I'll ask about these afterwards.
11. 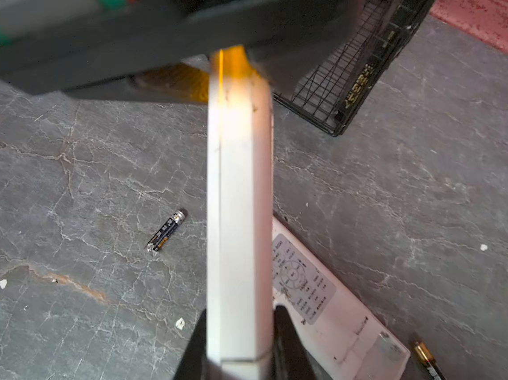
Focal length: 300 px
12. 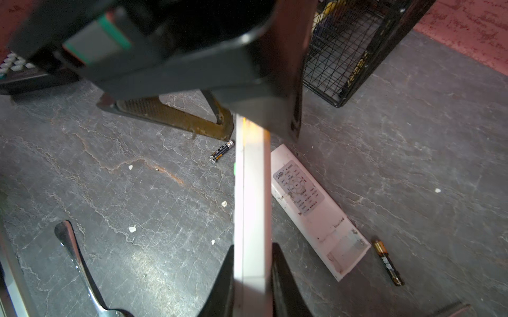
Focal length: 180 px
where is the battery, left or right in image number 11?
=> left
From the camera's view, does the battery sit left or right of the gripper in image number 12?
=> right
